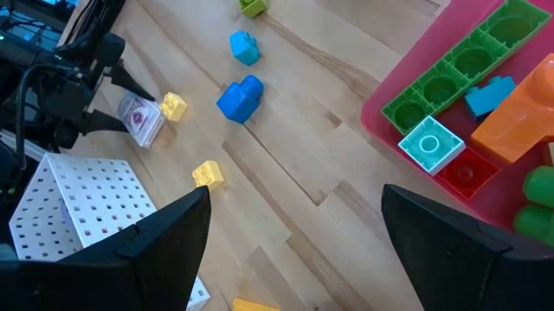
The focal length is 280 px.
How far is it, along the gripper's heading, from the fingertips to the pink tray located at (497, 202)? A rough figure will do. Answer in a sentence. Moving straight along its axis, the tool tip reaches the level of the pink tray located at (497, 202) after 4 inches.
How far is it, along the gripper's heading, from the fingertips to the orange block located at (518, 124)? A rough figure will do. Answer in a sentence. Moving straight along its axis, the tool tip reaches the level of the orange block located at (518, 124) after 3 inches.
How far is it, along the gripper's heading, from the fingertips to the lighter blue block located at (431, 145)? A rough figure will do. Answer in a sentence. Moving straight along its axis, the tool tip reaches the level of the lighter blue block located at (431, 145) after 4 inches.
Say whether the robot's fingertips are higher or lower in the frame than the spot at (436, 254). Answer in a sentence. In the frame, the robot's fingertips appear higher than the spot at (436, 254).
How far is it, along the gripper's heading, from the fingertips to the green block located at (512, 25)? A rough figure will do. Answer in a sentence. Moving straight along its axis, the tool tip reaches the level of the green block located at (512, 25) after 6 inches.
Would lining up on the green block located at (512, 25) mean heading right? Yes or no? yes
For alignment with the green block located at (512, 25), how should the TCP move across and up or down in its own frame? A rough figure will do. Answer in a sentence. The sideways and vertical offset from the gripper's axis to the green block located at (512, 25) is 7 inches right and 3 inches up.
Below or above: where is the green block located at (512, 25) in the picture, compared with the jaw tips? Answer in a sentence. In the picture, the green block located at (512, 25) is above the jaw tips.
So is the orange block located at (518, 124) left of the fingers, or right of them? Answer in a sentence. With respect to the fingers, the orange block located at (518, 124) is located on the right.
